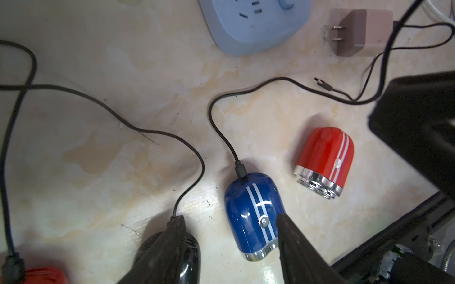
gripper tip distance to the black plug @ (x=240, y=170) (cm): 6
